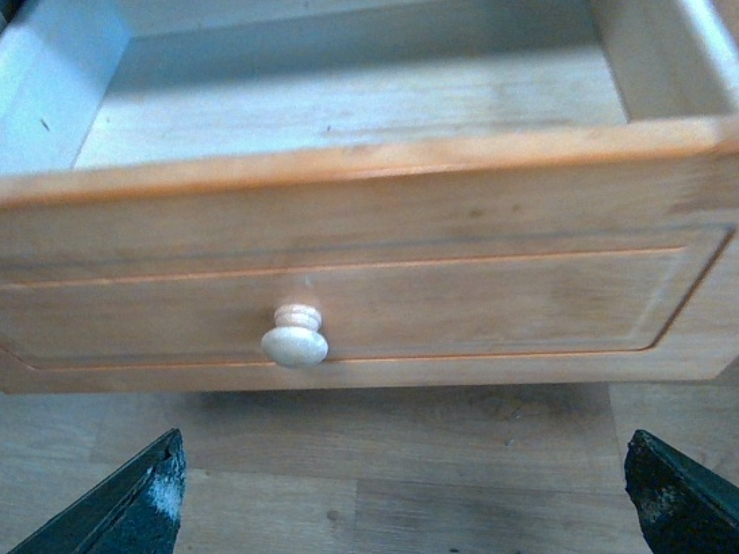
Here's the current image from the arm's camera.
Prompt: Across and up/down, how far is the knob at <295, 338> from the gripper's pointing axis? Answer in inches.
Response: 1.1 in left, 1.3 in down.

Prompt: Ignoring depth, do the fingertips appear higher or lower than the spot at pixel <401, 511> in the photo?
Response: Higher.

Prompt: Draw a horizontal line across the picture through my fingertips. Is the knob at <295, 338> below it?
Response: No.

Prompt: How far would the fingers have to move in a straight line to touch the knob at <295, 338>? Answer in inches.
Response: 3.9 in.

